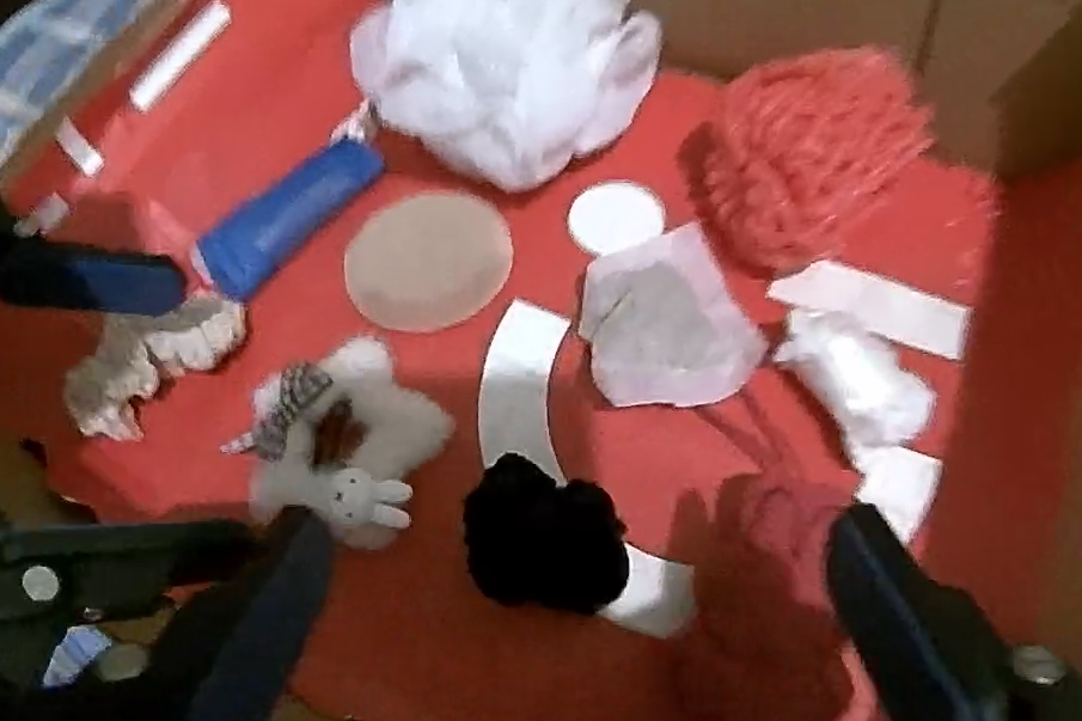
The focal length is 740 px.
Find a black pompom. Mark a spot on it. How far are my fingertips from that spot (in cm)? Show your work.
Where the fingertips would meet: at (582, 520), depth ≈ 12.9 cm
Black pompom: at (544, 543), depth ≈ 16.5 cm
Forward = object depth − fingertip depth = 16.5 − 12.9 = 3.6 cm
Right of the fingertips ≈ -0.8 cm
Down from the fingertips ≈ 1.6 cm
Straight-line distance = √(forward² + right² + down²) = √(3.6² + (-0.8)² + 1.6²) = 4.0 cm
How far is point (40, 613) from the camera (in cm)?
9.2
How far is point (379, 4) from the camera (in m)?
0.312
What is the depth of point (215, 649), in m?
0.073
